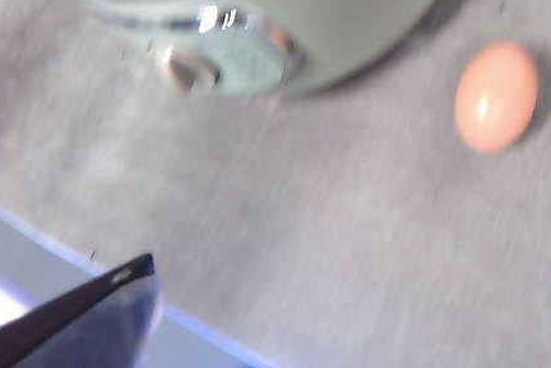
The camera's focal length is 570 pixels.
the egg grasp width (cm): 4.3
